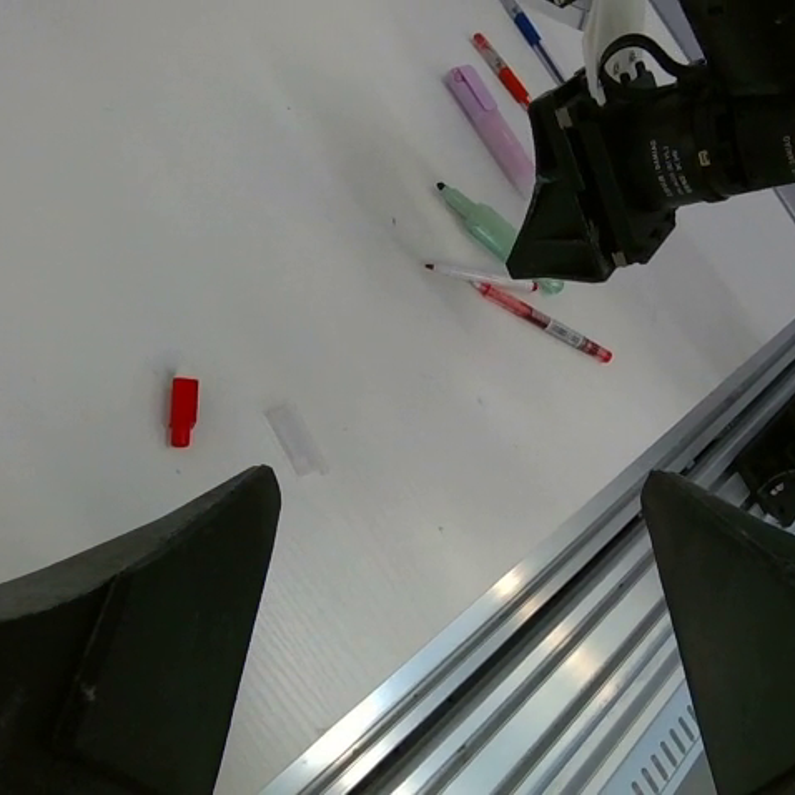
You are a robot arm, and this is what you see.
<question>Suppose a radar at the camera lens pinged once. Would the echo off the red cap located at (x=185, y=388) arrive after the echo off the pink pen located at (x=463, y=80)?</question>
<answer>no</answer>
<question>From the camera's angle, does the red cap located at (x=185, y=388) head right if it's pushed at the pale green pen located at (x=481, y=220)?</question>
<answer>yes</answer>
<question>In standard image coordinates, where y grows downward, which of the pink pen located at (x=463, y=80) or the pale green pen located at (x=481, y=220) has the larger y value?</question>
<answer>the pale green pen</answer>
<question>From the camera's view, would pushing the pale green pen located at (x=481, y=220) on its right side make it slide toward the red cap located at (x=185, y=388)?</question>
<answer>yes</answer>
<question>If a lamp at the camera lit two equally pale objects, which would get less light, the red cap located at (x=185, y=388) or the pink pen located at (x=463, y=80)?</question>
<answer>the pink pen</answer>
